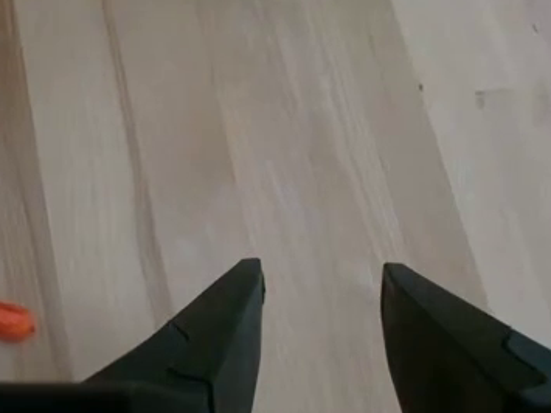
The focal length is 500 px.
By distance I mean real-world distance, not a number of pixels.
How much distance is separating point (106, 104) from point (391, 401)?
21.4 centimetres

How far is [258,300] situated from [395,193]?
0.734 feet

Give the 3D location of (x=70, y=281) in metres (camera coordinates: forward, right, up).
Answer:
(0.228, -0.092, -0.034)

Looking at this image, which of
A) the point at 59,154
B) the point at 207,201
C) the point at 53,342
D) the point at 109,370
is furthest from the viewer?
the point at 207,201

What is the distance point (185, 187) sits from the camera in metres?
0.258

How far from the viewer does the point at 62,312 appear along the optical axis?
0.734 ft

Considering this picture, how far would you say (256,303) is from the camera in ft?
0.301

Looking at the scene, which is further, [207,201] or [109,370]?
[207,201]

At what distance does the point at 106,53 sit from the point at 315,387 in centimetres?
20.2

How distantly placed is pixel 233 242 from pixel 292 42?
0.130m

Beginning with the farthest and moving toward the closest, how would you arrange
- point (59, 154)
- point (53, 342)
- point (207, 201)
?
1. point (207, 201)
2. point (59, 154)
3. point (53, 342)

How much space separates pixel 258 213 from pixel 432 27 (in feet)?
0.638

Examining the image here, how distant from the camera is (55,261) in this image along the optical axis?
22.8cm

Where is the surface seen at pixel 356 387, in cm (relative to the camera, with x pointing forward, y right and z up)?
(26.3, 4.2, -9.4)

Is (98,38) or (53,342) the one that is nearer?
(53,342)

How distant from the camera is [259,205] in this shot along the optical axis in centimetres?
27.0

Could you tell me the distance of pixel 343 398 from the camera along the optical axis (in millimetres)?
260

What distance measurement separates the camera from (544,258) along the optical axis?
33.2 cm

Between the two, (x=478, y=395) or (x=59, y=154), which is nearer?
(x=478, y=395)

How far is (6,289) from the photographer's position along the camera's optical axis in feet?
0.716

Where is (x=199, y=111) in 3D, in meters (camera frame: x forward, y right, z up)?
(0.271, -0.041, 0.051)

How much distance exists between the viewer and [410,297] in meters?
0.088

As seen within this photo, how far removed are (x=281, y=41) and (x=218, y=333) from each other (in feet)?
0.850
